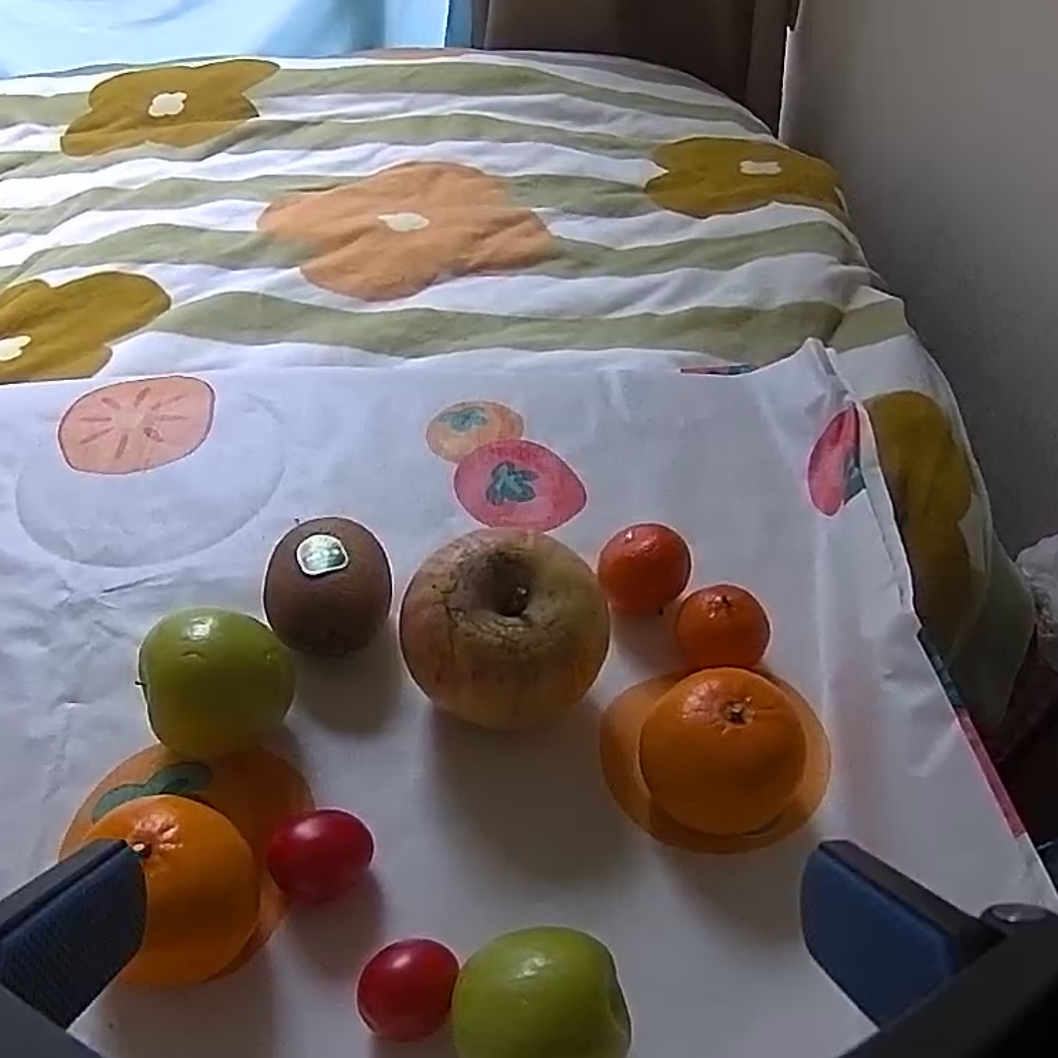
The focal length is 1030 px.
Moving your eyes downward from the top of the picture, which do you hit first: the brownish apple at x=501, y=621 or the green apple at x=538, y=1011? Answer: The brownish apple.
If you convert top-origin pixel y to y-up coordinates using y' = height - y, which has the smaller y', the green apple at x=538, y=1011 or the brownish apple at x=501, y=621? Answer: The green apple.
